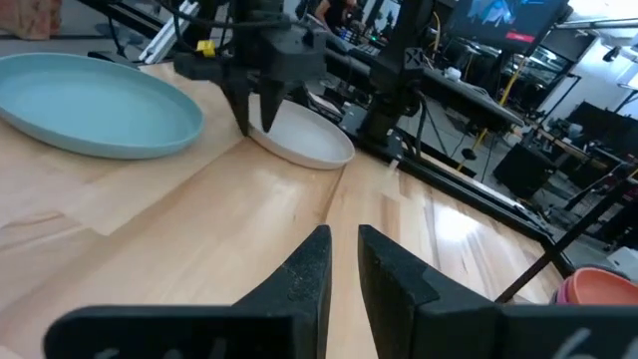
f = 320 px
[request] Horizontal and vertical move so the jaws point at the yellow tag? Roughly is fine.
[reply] Left 0.12 m; up 0.07 m
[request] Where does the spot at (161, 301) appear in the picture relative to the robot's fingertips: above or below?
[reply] Below
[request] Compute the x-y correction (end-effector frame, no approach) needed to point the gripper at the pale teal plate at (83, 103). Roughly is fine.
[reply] Left 0.25 m; up 0.02 m
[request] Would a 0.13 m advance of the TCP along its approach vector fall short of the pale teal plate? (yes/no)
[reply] Yes
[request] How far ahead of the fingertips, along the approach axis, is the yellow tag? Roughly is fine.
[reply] About 0.26 m
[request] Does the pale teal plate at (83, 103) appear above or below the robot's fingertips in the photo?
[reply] Above
